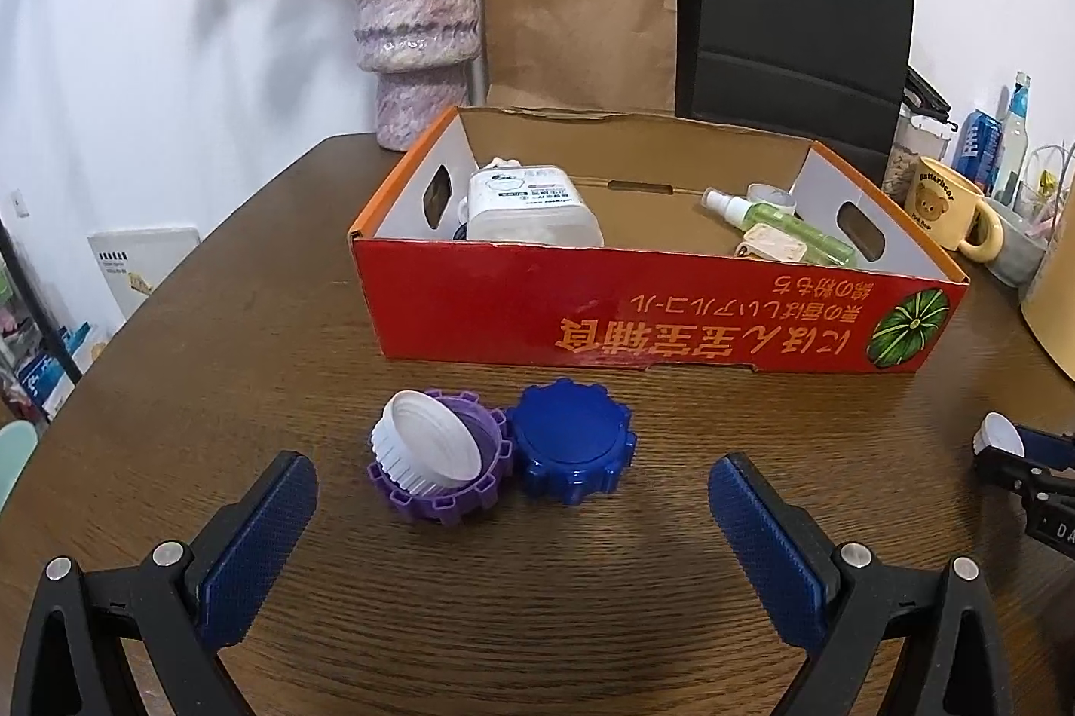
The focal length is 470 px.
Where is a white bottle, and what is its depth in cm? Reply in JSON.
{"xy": [530, 207], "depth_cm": 22.0}
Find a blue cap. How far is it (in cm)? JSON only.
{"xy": [573, 448], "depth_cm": 16.6}
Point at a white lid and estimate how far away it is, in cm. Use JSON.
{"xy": [432, 445], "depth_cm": 15.3}
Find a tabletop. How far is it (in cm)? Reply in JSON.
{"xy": [485, 671], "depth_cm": 11.5}
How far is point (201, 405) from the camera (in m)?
0.199
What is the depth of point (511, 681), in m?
0.113
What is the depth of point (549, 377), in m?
0.215
